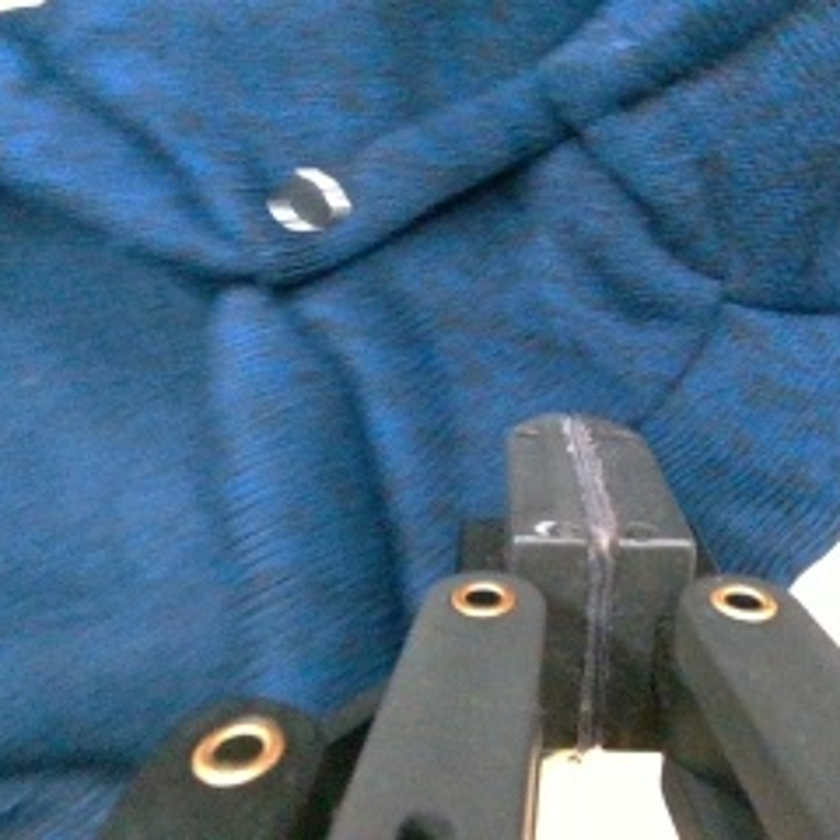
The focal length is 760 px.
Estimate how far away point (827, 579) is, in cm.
12.8
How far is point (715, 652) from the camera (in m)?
0.065
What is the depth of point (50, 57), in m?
0.188
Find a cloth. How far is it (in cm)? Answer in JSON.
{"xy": [106, 435], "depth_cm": 16.6}
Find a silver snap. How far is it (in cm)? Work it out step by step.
Pixel: (309, 197)
Endpoints: (285, 229), (334, 179)
Size in the image = sqrt((334 - 285)^2 + (229 - 179)^2) = 70 px
Real size ≈ 1.6 cm
Distance = focal length * real size / size in the image = 760 * 1.6 / 70 = 17.4 cm
